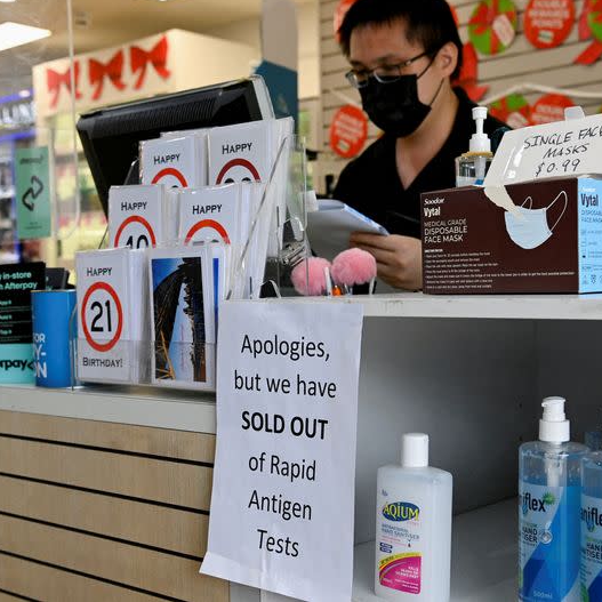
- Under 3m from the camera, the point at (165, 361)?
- Yes
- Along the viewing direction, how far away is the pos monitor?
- Roughly 1.70m.
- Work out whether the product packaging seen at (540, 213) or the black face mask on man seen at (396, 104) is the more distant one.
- My answer is the black face mask on man.
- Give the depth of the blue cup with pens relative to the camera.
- It's 1.52m away.
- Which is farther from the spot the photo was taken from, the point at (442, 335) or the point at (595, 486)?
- The point at (442, 335), I'd say.
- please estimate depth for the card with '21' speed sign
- 1.45m or so.
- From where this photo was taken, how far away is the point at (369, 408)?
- Approximately 1.34m.
